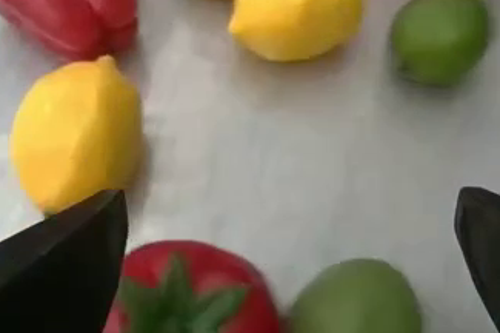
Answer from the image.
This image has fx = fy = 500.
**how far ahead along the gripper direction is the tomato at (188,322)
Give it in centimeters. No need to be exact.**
2 centimeters.

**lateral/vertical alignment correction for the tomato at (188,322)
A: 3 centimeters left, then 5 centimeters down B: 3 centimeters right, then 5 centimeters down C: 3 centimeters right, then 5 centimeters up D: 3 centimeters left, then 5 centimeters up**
A

